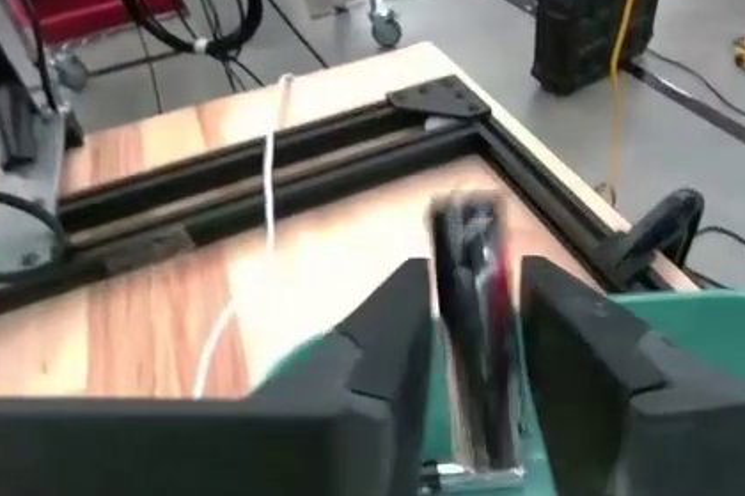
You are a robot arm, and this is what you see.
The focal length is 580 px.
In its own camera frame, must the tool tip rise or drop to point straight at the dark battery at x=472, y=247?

Up

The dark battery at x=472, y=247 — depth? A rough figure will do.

10 cm

